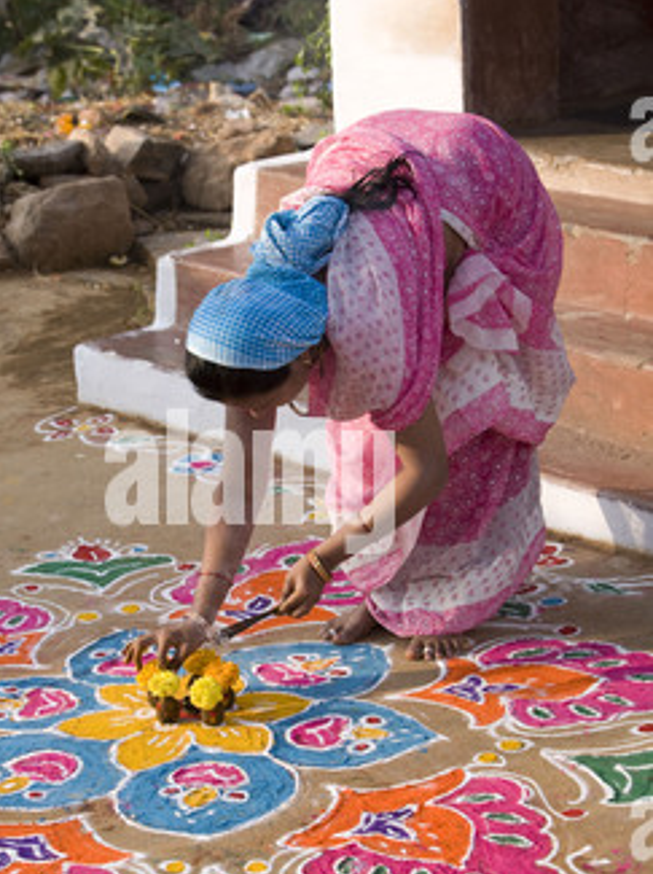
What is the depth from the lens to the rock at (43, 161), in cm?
743.8
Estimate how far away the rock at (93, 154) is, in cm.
747.3
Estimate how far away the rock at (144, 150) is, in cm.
750.0
